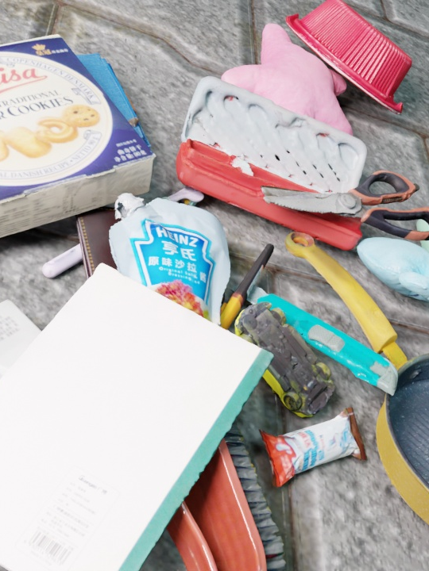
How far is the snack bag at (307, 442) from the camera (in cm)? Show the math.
Edges: (270, 460), (360, 435)
Real size: about 7.5 cm
Apparent size = sqrt((360 - 270)^2 + (460 - 435)^2) = 93 px
Focal length: about 730 px
Depth = focal length * real size / apparent size = 730 * 7.5 / 93 = 58.9 cm
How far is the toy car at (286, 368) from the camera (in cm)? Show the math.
Edges: (245, 307), (322, 408)
Real size: about 10.6 cm
Apparent size = sqrt((322 - 245)^2 + (408 - 307)^2) = 127 px
Depth = focal length * real size / apparent size = 730 * 10.6 / 127 = 60.9 cm
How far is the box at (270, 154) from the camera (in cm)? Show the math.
Edges: (176, 156), (361, 233)
Real size: about 20.7 cm
Apparent size = sqrt((361 - 176)^2 + (233 - 156)^2) = 200 px
Depth = focal length * real size / apparent size = 730 * 20.7 / 200 = 75.6 cm
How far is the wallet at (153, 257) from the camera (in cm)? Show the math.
Edges: (77, 222), (230, 276)
Real size: about 13.9 cm
Apparent size = sqrt((230 - 77)^2 + (276 - 222)^2) = 162 px
Depth = focal length * real size / apparent size = 730 * 13.9 / 162 = 62.6 cm
